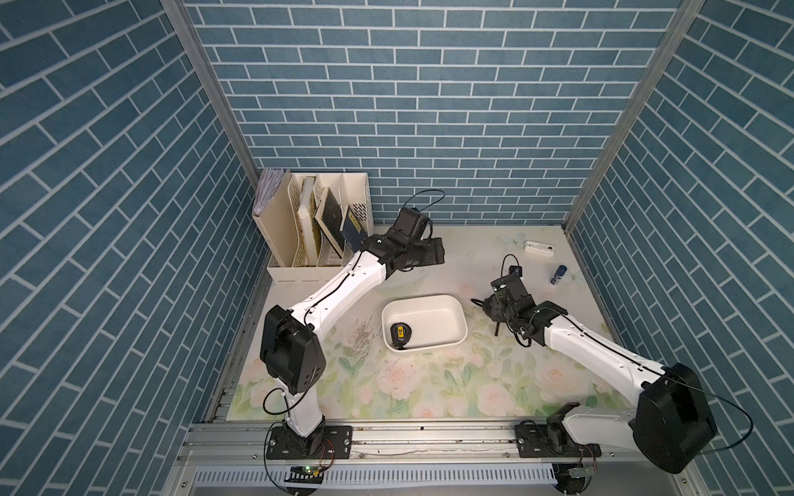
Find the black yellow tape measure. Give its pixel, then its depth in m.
(400, 332), 0.905 m
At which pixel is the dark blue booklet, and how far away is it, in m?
(352, 231), 1.069 m
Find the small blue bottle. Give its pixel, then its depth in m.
(562, 270), 0.988 m
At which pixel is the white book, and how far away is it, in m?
(307, 214), 0.899 m
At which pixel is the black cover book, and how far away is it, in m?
(329, 218), 1.010 m
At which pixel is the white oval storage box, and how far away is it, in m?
(436, 321), 0.962 m
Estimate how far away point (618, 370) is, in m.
0.470
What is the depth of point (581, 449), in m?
0.740
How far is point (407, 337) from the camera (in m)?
0.901
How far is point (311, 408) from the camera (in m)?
0.606
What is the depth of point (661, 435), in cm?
41.7
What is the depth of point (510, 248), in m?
1.170
